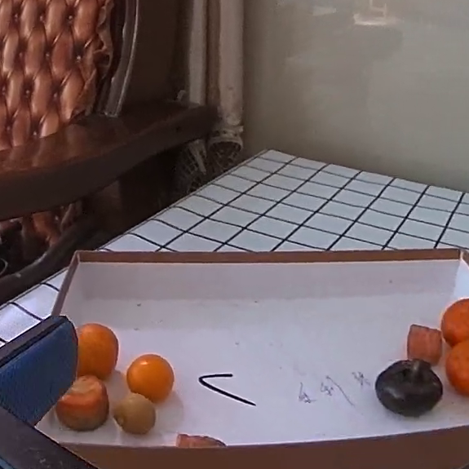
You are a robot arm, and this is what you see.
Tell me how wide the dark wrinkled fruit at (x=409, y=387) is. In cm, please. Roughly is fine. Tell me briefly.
The real width of the dark wrinkled fruit at (x=409, y=387) is roughly 4 cm.
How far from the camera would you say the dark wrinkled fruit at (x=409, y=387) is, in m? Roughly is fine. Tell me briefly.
The estimated depth of the dark wrinkled fruit at (x=409, y=387) from the camera is 0.37 m.
